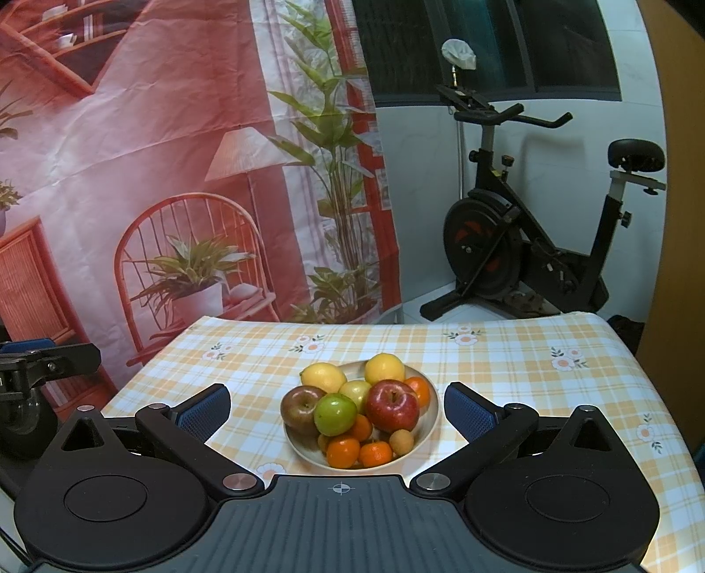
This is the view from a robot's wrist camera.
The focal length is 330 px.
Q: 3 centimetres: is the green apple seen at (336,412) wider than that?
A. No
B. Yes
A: B.
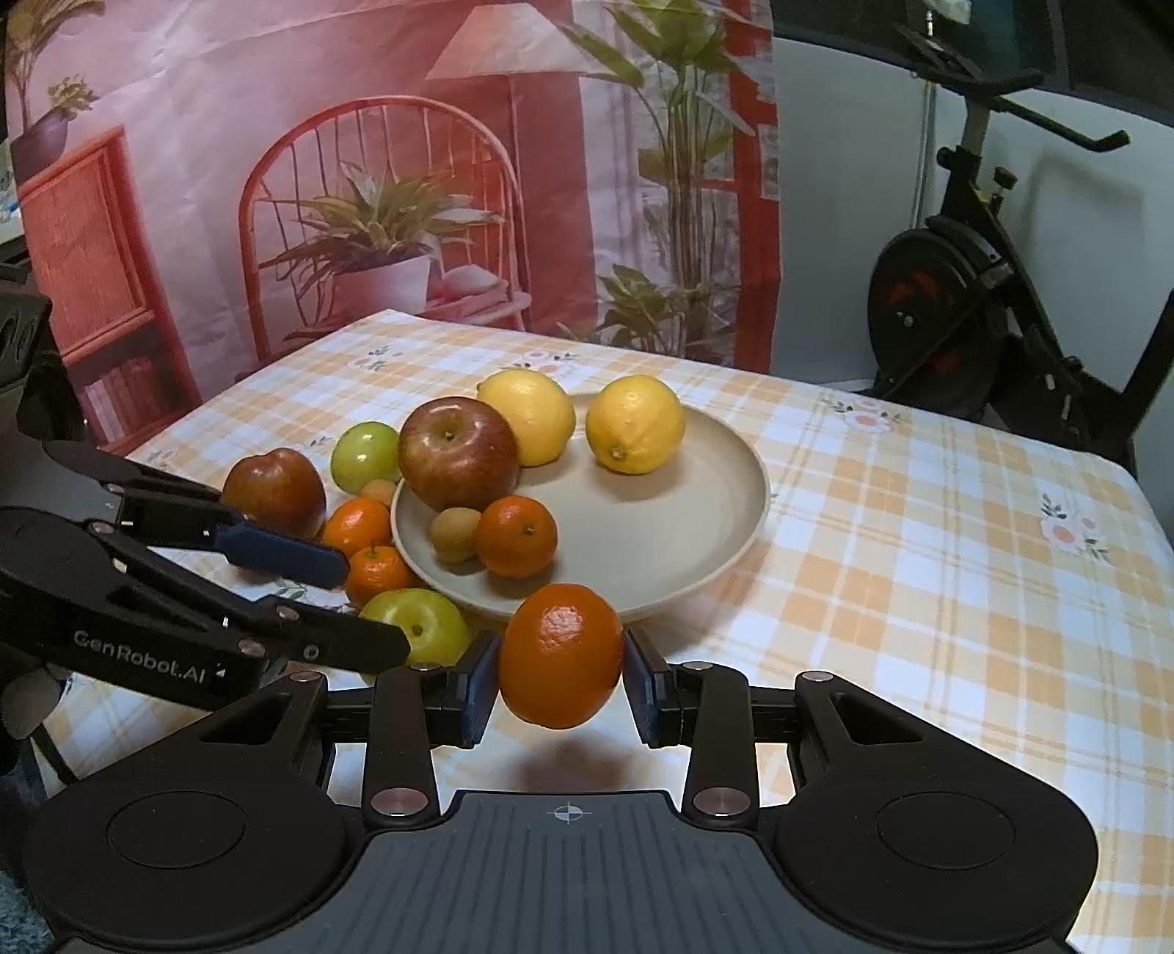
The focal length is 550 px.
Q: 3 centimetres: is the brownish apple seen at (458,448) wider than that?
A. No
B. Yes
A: B.
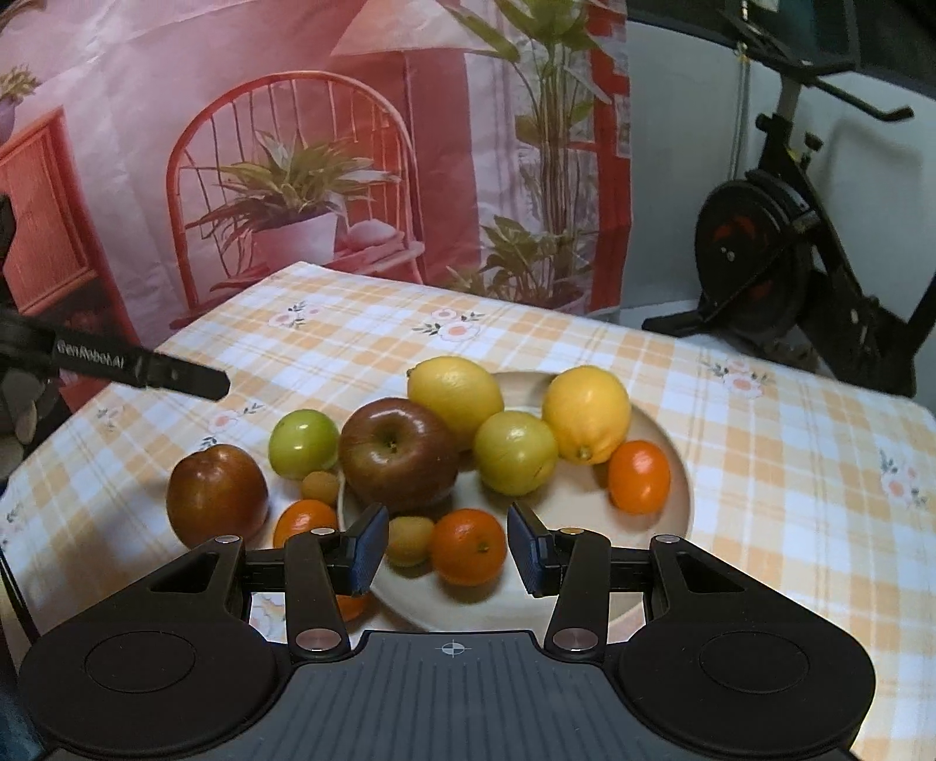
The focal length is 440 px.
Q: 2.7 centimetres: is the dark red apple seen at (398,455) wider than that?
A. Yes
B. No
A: A.
